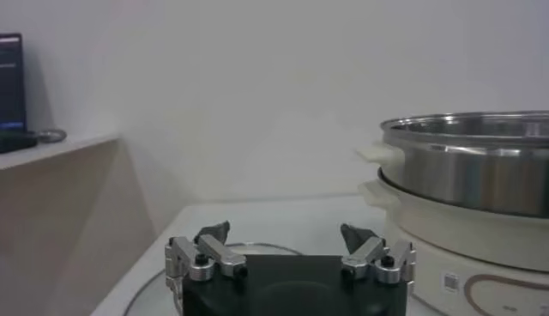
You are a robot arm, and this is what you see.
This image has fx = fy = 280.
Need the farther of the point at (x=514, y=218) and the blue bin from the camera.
No blue bin in view.
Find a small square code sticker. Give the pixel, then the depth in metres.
(x=450, y=281), 0.31 meters
